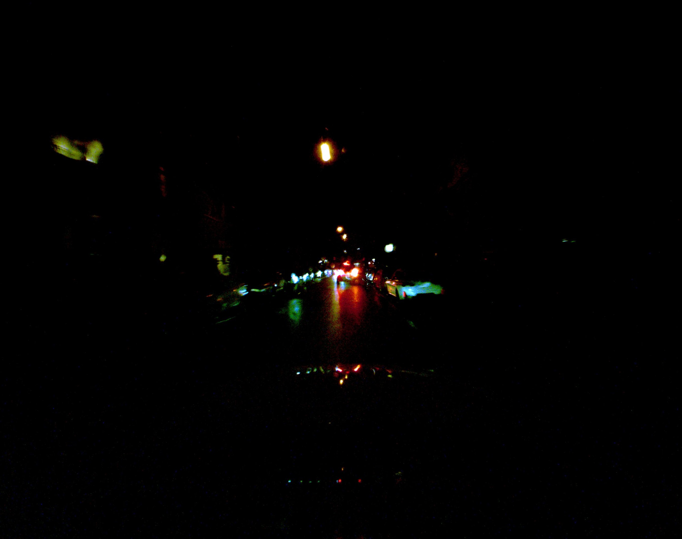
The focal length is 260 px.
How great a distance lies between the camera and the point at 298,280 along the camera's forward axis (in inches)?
618

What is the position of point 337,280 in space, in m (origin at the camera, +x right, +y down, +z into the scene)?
(-0.70, 1.11, 23.11)

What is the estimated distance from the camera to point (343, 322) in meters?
7.46

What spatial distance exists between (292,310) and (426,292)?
5.27 meters

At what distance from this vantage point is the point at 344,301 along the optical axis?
11.9 m

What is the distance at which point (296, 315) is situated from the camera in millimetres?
8958

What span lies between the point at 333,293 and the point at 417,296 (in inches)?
258

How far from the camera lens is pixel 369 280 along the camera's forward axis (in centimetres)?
2067

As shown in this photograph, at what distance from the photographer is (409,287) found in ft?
33.1

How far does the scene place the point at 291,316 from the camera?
861 cm

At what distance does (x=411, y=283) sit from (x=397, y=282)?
923mm

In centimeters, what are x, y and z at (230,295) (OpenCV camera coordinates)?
(-431, 103, 951)

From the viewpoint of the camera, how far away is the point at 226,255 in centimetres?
1931

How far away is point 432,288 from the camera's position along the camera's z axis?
10.0 m

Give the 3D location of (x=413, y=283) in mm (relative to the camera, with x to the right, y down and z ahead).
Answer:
(2662, 618, 10087)
